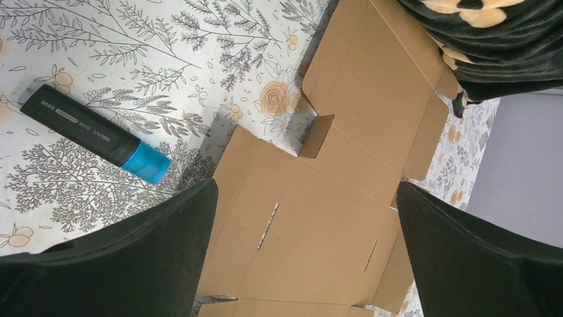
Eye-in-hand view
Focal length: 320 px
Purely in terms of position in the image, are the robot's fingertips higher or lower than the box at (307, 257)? higher
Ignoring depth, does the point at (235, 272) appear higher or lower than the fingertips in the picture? lower
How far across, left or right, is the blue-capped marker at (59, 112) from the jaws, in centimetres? 17.6 centimetres to the left
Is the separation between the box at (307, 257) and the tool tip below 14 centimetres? no
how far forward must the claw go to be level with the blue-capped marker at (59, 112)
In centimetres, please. approx. 7.5 centimetres
